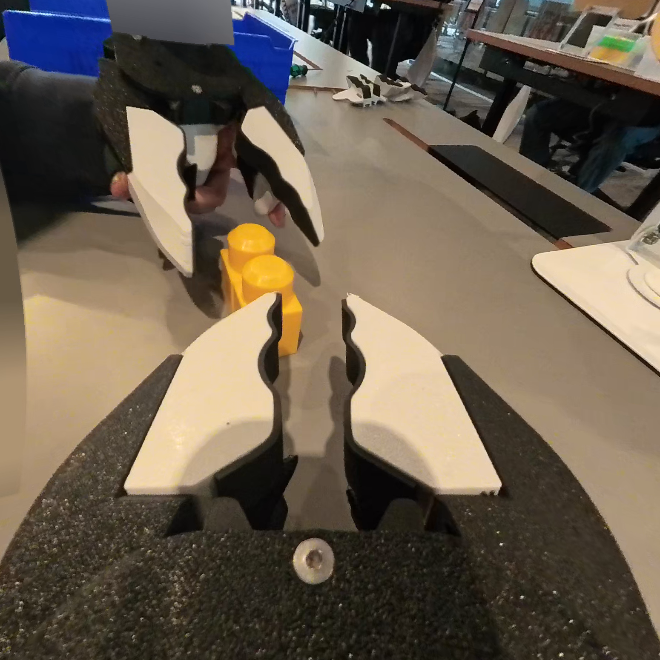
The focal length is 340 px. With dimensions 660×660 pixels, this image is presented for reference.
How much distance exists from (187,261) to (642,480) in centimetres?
26.5

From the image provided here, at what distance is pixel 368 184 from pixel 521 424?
0.376 meters

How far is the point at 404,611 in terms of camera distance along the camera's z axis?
45 mm

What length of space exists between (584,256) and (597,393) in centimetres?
18.4

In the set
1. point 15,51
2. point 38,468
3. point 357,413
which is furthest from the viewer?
point 15,51

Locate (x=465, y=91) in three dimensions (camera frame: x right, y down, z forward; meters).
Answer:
(1.686, -3.009, 4.353)

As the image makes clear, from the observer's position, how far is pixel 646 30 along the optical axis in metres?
1.367

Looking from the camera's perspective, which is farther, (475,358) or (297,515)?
(475,358)

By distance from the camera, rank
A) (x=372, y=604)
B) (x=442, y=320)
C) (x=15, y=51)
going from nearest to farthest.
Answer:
(x=372, y=604) < (x=442, y=320) < (x=15, y=51)

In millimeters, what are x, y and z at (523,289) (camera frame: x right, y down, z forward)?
(164, -35, 301)

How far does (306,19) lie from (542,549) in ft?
17.861

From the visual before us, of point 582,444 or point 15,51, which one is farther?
point 15,51

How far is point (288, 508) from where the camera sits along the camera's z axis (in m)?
0.153

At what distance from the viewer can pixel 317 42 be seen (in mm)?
1047

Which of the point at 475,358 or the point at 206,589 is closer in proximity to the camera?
the point at 206,589

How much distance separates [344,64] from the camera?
2.829 ft

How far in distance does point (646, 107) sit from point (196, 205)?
5.712 feet

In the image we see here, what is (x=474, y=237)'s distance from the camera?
350 millimetres

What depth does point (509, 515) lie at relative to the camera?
6.0 cm

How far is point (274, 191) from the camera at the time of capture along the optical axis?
0.210 meters

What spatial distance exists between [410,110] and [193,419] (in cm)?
74.6

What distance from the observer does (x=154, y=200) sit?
6.34 inches

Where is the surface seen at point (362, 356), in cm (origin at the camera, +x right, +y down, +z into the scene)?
(0.9, 0.7, 9.4)
